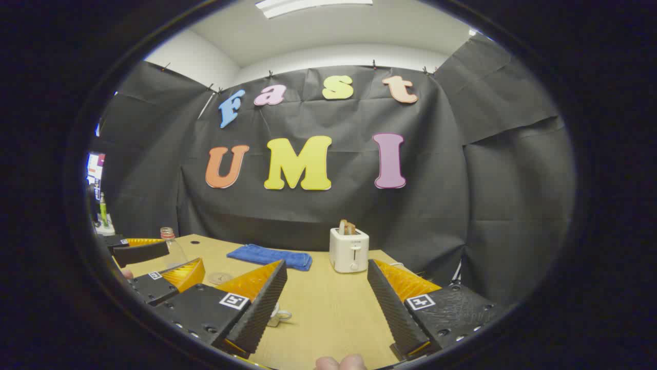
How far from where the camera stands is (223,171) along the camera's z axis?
85.0 cm

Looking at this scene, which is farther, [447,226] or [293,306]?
[447,226]

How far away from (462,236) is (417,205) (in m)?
0.332

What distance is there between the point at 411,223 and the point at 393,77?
1119 mm

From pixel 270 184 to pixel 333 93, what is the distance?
2.504 feet

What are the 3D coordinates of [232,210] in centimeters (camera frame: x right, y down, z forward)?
(-54.5, 13.2, 79.0)

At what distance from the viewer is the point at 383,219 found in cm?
74.3

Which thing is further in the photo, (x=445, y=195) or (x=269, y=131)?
(x=269, y=131)

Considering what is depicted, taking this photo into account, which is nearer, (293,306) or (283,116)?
(293,306)

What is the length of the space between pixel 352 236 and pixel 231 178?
76.1cm

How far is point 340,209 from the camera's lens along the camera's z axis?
2.470 ft

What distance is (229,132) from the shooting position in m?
0.914

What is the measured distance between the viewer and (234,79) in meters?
1.095

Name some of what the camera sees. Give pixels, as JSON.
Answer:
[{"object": "bottle", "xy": [171, 247]}]

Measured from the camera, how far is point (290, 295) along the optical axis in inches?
13.94

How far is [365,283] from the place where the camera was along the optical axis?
430 millimetres

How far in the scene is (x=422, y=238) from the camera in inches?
26.05

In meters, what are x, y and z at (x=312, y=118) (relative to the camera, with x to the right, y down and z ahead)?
(-0.105, -0.465, 0.861)
